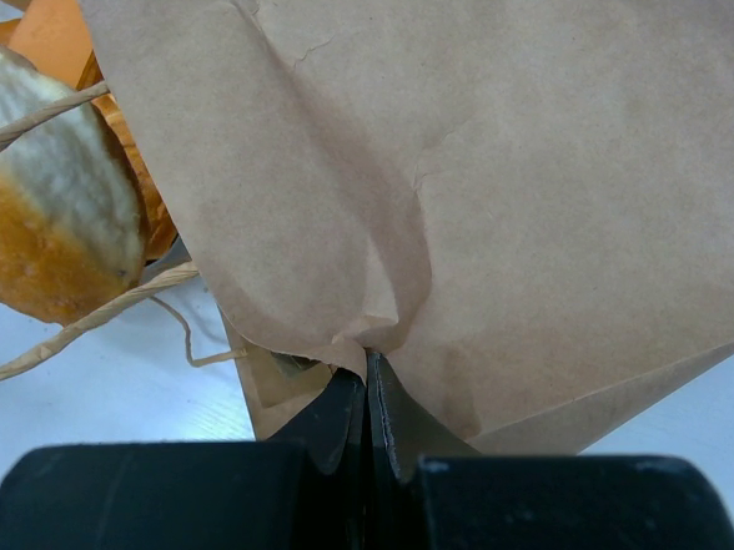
what's the real distance the point at <360, 277> to the bag at <487, 171>
Give it in inches. Number only.

2.8

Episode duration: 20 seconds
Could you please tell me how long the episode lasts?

The episode lasts 20 seconds.

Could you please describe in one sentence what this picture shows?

A dark two-fingered gripper is at the edge of a brown paper bag with twisted handles on a white surface, with a rounded orange-brown and whitish item that looks like bread at the left.

What's the depth to the point at <174, 119>? Give it in inches. Number only.

5.9

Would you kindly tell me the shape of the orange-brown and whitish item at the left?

It looks rounded, like an oval bun, though it is partly cut off by the edge of the photo.

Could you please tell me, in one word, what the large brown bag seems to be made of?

Paper

